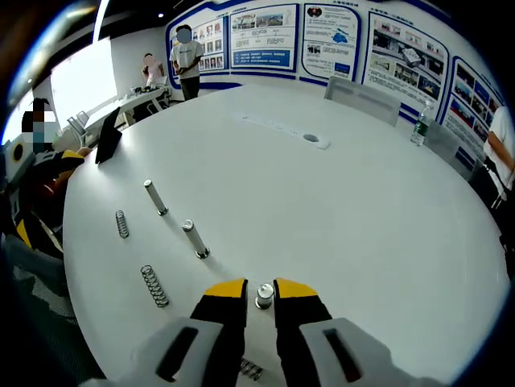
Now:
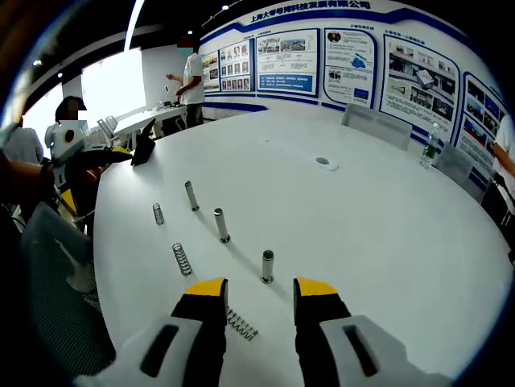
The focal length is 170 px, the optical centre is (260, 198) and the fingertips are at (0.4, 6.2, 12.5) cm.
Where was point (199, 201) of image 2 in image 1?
[168, 200]
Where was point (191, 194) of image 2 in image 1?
[154, 196]
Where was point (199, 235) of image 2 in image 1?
[170, 247]
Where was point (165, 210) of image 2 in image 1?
[129, 218]
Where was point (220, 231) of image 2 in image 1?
[195, 246]
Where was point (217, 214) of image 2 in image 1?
[188, 229]
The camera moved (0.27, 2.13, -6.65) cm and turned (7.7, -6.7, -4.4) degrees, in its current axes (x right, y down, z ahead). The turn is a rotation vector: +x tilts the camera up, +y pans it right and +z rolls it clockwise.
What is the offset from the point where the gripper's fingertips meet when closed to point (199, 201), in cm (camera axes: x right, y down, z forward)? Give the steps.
In image 1: (168, 200)
Lens distortion: small
Corrected for the turn = (168, 200) rotated by (-7.7, 6.7, 4.4) degrees = (191, 216)
Disparity in y = 216 − 201 = 15 px
Pixels from centre = 216 − 198 = 18 px
Depth = (focal length × move down − pixels from centre × move ahead) / disparity = (170 × 2.13 − 18 × (-6.65)) / 15 = (362.1 − (-119.7)) / 15 = 481.8 / 15 = 32.1 cm
Right of the camera ≈ -12.2 cm
Down from the camera ≈ 0.4 cm
From the fingertips = (right, down, depth) − fingertips = (-12.2, 0.4, 32.1) − (0.4, 6.2, 12.5) = (-12.6, -5.8, 19.6) cm
Would closing now pinch that exact spot? no
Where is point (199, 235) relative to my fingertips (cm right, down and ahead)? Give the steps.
In image 1: (170, 247)
Lens distortion: too large to triangulate
Estimated depth ≈ 25.2 cm
Right of the camera ≈ -9.7 cm
Down from the camera ≈ 5.7 cm
From the fingertips = (right, down, depth) − fingertips = (-9.7, 5.7, 25.2) − (0.4, 6.2, 12.5) = (-10.1, -0.5, 12.7) cm
Would closing now pinch that exact spot? no
